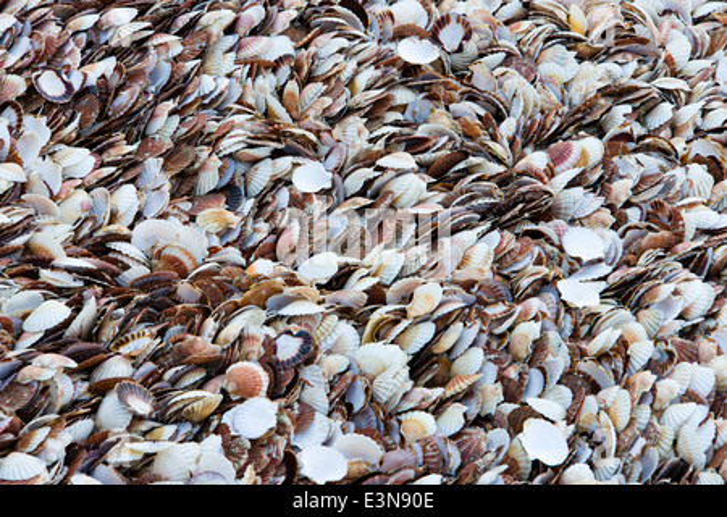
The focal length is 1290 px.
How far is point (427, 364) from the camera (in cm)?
271.4
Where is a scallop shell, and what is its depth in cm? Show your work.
Position in the image: (252, 417)
Opposite edges: (223, 422), (277, 412)
Size in pixels = sqrt((277 - 223)**2 + (422 - 412)**2) = 55 px
Real size ~ 10.5 cm
Distance = focal length * real size / size in pixels = 1290 * 10.5 / 55 = 246.3 cm
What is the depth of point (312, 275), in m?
2.800
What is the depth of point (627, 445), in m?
2.661
